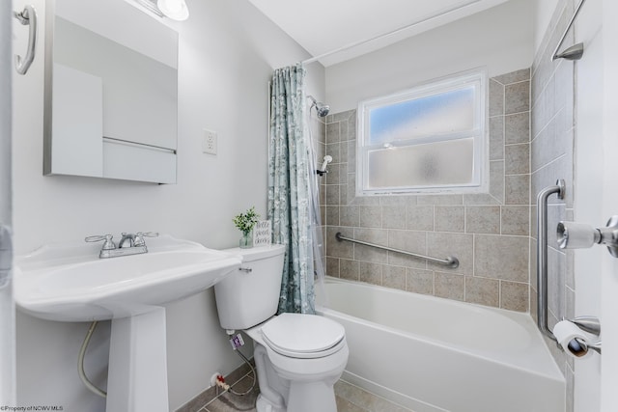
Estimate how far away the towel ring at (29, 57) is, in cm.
71.8
